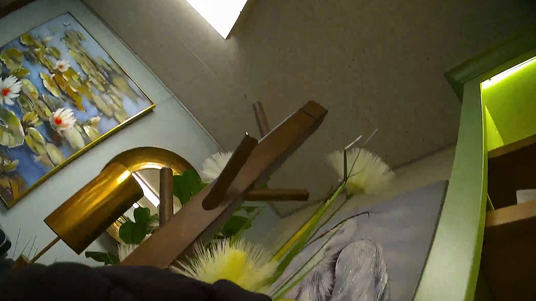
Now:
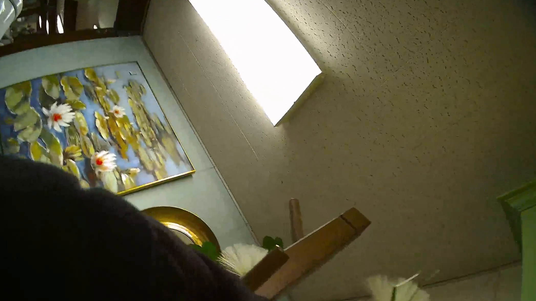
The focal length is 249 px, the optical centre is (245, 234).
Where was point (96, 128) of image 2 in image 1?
[46, 88]
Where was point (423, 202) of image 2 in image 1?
[380, 90]
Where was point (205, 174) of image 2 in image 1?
[166, 105]
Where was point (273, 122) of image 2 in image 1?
[223, 35]
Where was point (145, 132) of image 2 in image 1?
[95, 78]
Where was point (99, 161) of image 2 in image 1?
[58, 120]
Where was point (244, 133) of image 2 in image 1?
[195, 53]
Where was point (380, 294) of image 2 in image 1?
[338, 162]
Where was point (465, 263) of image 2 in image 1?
[427, 142]
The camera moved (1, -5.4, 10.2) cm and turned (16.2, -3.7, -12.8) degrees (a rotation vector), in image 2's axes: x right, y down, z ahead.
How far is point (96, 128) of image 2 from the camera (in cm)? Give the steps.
Same point in image 1: (46, 88)
Lens distortion: too large to triangulate
Estimated depth ≈ 169.9 cm
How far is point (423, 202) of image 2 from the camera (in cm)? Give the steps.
Same point in image 1: (380, 90)
Lens distortion: too large to triangulate
Estimated depth ≈ 100.7 cm
